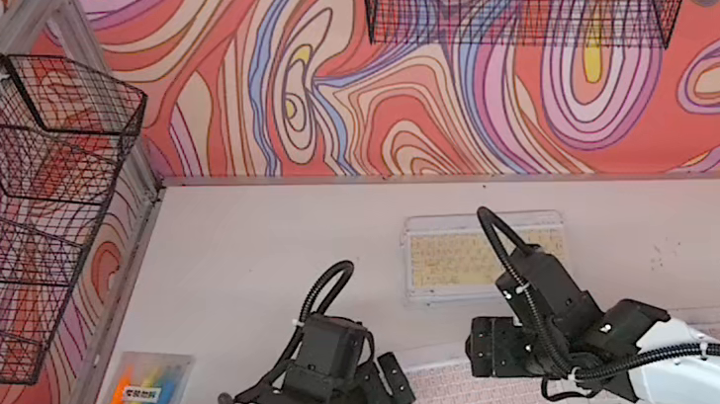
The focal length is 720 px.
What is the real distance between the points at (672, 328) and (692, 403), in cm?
6.7
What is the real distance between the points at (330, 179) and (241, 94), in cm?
21.0
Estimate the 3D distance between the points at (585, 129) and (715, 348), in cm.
68.6
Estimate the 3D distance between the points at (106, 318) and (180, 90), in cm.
37.1
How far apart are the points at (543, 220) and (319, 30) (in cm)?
44.1
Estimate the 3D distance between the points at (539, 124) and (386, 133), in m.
0.25
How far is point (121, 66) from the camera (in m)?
1.09
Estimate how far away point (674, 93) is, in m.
1.15
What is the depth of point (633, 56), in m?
1.09
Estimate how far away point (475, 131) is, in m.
1.20
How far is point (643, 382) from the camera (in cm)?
60.1
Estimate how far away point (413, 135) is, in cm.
120.3
